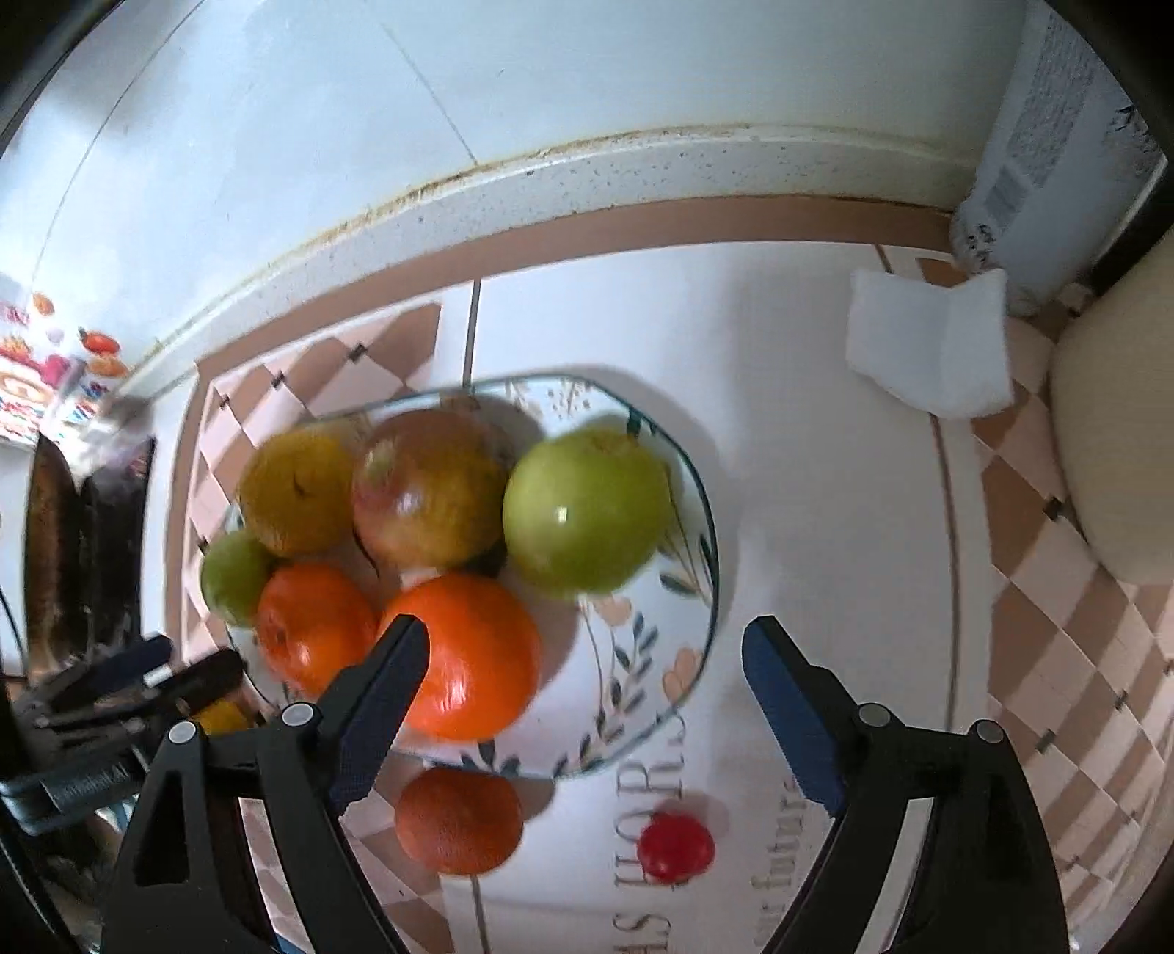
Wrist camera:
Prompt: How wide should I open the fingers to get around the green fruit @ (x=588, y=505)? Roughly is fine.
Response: 5 cm

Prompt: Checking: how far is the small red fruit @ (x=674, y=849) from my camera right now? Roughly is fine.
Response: 14 cm

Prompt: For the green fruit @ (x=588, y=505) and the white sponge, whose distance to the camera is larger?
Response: the white sponge

